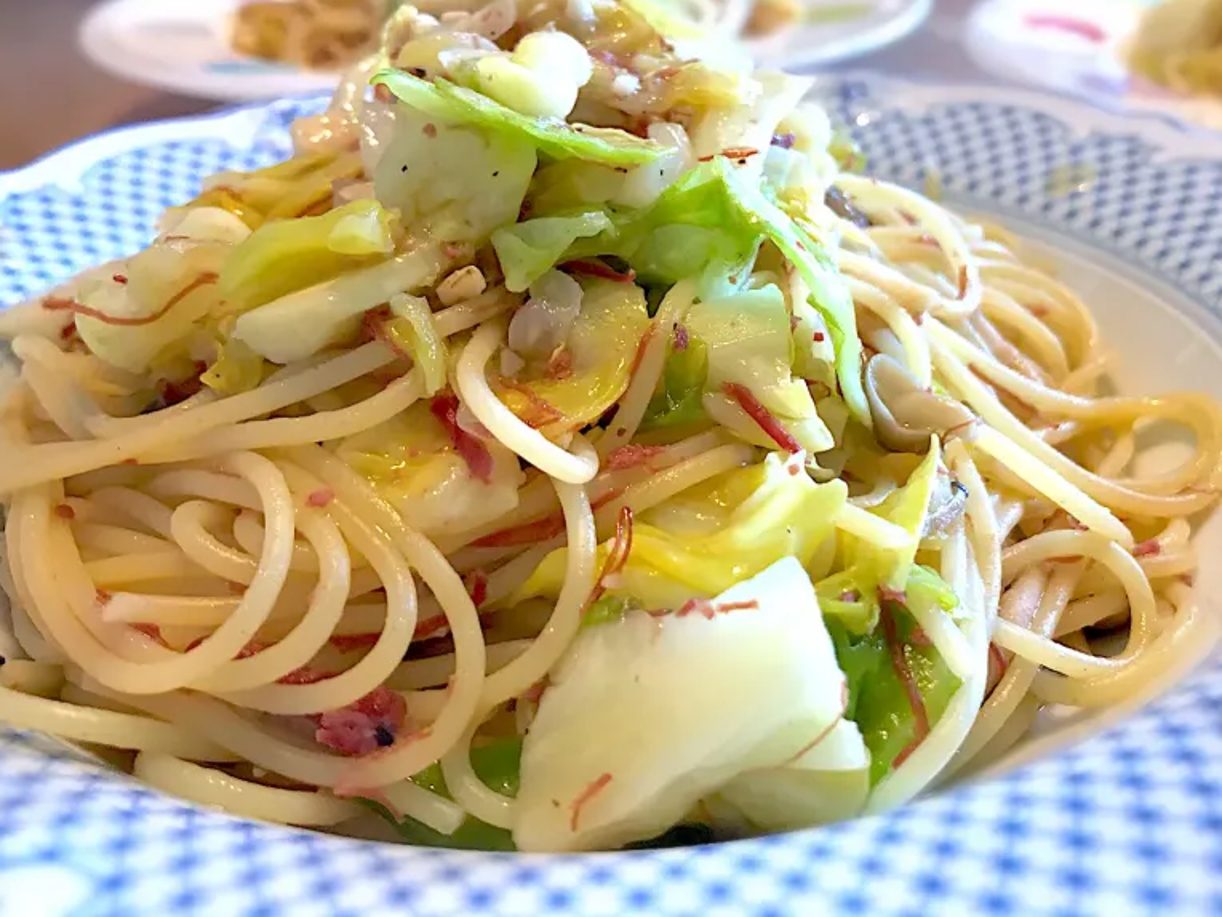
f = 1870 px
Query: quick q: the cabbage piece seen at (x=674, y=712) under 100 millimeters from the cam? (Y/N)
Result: N
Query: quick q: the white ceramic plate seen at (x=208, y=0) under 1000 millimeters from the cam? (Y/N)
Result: Y
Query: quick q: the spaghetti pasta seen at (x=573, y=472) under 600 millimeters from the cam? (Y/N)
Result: Y
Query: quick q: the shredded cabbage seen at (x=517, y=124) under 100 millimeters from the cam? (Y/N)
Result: N
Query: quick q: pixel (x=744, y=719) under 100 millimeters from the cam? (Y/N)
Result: N
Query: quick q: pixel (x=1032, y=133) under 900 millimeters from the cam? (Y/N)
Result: Y
